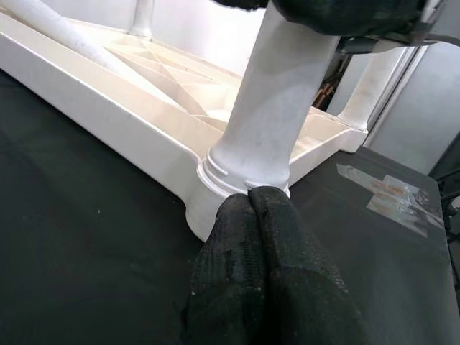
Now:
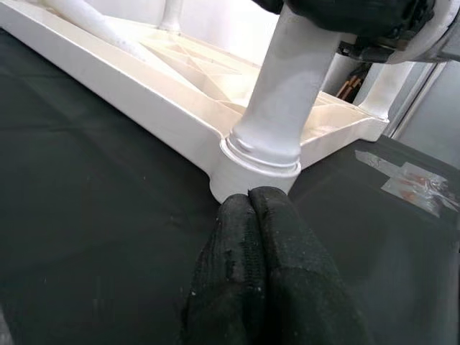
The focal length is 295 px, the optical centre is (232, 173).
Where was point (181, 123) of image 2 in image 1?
[150, 146]
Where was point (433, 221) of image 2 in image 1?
[421, 242]
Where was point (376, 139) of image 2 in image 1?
[355, 150]
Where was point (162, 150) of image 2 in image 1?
[128, 175]
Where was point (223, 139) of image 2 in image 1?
[201, 163]
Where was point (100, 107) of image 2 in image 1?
[57, 123]
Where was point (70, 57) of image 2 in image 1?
[20, 66]
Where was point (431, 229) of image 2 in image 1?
[420, 251]
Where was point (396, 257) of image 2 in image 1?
[391, 290]
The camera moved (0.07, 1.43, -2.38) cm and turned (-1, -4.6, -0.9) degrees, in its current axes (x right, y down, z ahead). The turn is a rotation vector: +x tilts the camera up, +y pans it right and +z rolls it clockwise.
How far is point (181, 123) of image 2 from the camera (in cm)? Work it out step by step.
Match in image 1: (150, 146)
Lens distortion: small
Corrected for the turn = (150, 146) rotated by (1, 4.6, 0.9) degrees = (175, 140)
Shift in y = 140 - 123 = 17 px
Pixels from centre = 140 - 173 = -33 px
Depth = (focal length * move down - pixels from centre * move ahead) / shift = (295 * 1.43 - (-33) * (-2.38)) / 17 = (421.85 - 78.54) / 17 = 343.31 / 17 = 20.2 cm
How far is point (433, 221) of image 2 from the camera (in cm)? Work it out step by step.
Match in image 1: (421, 242)
Lens distortion: small
Corrected for the turn = (421, 242) rotated by (1, 4.6, 0.9) degrees = (454, 244)
Shift in y = 244 - 221 = 23 px
Pixels from centre = 244 - 173 = 71 px
Depth = (focal length * move down - pixels from centre * move ahead) / shift = (295 * 1.43 - 71 * (-2.38)) / 23 = (421.85 - (-168.98)) / 23 = 590.83 / 23 = 25.7 cm
